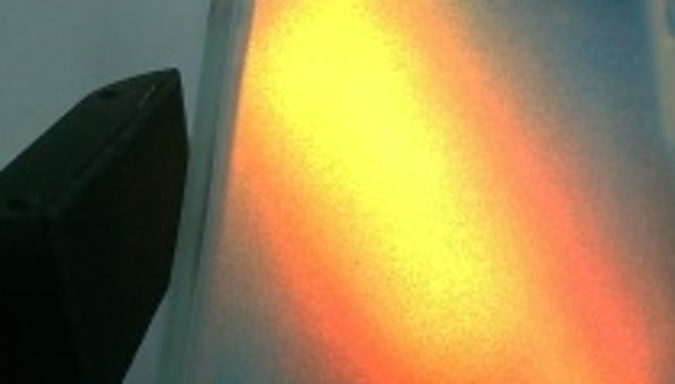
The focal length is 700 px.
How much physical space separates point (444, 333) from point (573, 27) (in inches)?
1.72

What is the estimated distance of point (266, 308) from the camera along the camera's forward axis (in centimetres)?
8.0

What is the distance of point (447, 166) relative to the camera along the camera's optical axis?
8.4 centimetres

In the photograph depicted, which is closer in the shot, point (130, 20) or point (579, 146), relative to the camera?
point (579, 146)

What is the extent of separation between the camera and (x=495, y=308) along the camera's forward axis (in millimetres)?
77

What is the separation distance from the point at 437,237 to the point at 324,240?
13 mm

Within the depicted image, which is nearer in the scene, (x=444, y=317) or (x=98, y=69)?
(x=444, y=317)

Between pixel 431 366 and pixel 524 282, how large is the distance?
0.014 metres

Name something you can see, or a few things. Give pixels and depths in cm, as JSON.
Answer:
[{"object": "case", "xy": [450, 62], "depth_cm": 9.0}]

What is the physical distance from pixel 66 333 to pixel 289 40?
0.143ft

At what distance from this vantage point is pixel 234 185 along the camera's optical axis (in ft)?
0.279

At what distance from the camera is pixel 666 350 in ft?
0.237

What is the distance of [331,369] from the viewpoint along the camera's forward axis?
77mm

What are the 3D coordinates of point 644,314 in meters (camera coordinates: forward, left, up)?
(0.074, -0.033, -0.013)

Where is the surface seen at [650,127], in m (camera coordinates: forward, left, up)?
(0.083, -0.039, 0.008)

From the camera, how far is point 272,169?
8.5cm

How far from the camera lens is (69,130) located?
0.082m
